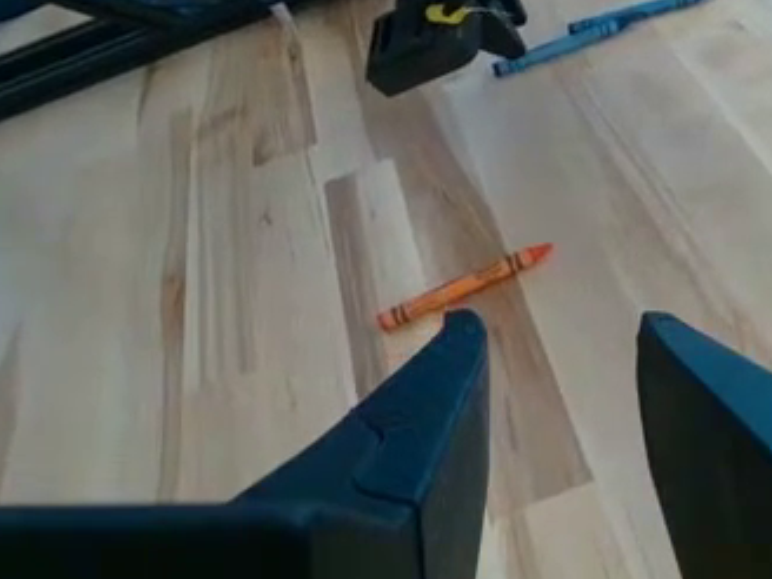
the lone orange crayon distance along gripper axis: 9.5 inches
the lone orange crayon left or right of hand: left
